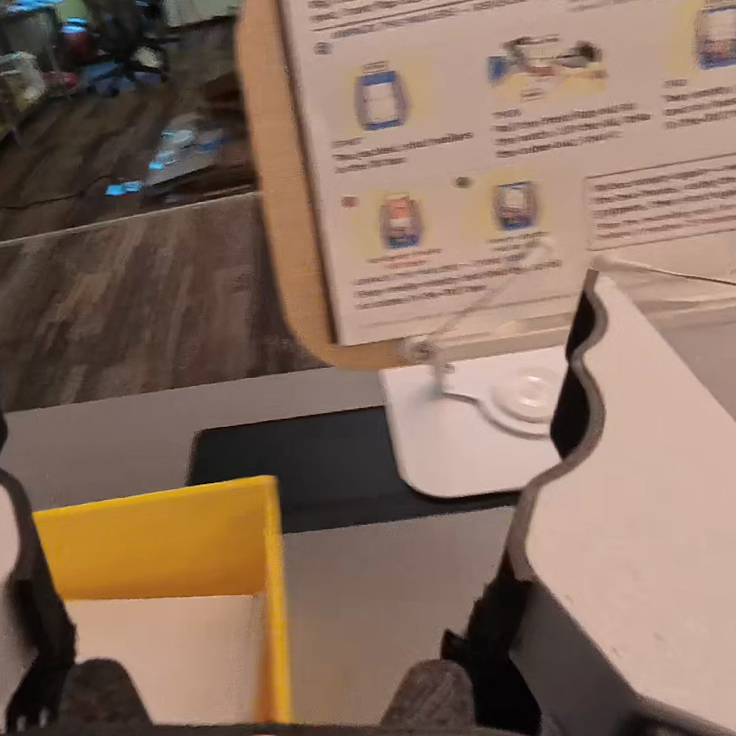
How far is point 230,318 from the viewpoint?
6.666 ft

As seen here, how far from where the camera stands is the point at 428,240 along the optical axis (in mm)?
378

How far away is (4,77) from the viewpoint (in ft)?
13.097

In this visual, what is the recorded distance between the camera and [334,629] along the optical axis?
0.409m

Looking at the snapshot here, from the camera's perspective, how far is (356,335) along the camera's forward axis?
1.260ft

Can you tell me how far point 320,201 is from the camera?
36.7 centimetres

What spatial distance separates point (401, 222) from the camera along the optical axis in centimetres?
37.4

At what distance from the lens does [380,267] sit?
0.379 m

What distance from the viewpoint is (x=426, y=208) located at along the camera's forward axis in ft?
1.224
